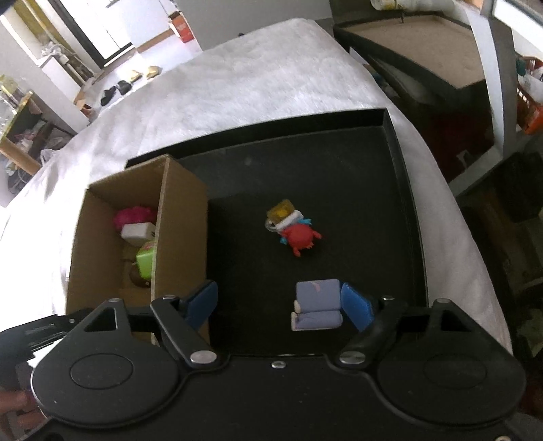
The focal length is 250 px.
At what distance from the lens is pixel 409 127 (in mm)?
251

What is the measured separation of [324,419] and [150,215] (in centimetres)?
29.5

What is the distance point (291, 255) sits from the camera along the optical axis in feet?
0.80

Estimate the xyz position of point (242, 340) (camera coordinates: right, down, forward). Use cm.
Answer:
(-3.3, 10.0, 22.9)

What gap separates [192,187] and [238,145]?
93 millimetres

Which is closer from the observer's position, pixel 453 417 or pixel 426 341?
pixel 453 417

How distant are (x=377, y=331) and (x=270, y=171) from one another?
234mm

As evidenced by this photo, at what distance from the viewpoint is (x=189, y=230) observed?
232mm

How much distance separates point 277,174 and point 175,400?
0.25 metres

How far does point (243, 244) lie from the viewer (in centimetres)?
25.9

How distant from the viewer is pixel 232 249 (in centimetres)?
26.1

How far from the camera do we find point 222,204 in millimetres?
281

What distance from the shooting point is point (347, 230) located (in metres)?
0.23

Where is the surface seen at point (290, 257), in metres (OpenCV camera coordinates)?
(0.013, 0.020, 0.242)

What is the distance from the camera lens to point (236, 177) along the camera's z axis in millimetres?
288

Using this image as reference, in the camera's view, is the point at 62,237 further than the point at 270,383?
Yes

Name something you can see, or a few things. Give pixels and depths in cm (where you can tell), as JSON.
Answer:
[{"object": "yellow block", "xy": [281, 212], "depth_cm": 22.9}, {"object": "black tray", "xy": [339, 163], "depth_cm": 25.4}, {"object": "pale purple toy sofa", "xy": [317, 309]}, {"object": "box", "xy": [179, 221], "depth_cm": 21.8}]

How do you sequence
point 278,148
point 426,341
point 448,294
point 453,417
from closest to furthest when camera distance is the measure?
1. point 453,417
2. point 426,341
3. point 448,294
4. point 278,148
